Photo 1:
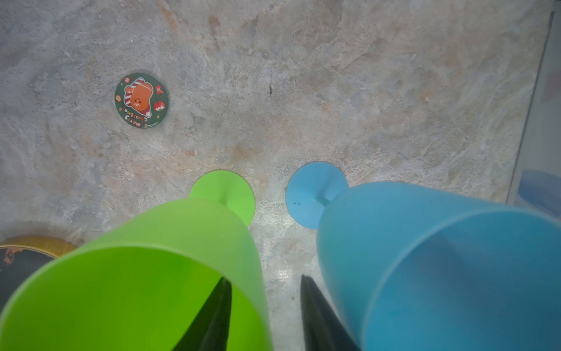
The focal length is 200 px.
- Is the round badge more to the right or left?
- Left.
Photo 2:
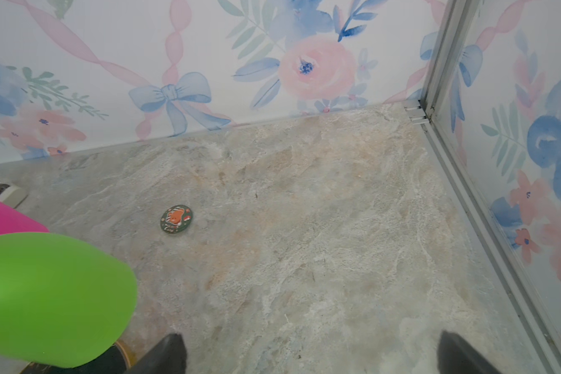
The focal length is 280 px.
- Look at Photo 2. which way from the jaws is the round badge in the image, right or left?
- Left.
